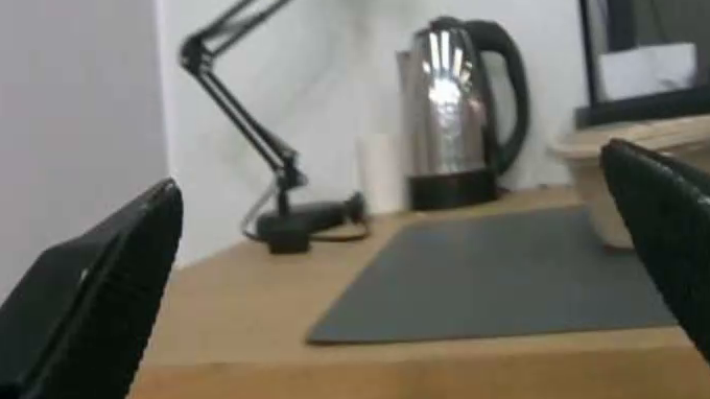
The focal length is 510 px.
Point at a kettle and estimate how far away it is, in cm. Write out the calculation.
Location: (459, 158)
Edges: (403, 116), (529, 106)
Apparent size = √((529 - 403)² + (116 - 106)²) = 126 px
True size ≈ 20.5 cm
Distance from the camera = focal length · true size / apparent size = 510 · 20.5 / 126 = 83.0 cm
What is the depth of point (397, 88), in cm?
94.6
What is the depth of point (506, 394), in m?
0.223
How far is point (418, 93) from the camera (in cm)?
79.0
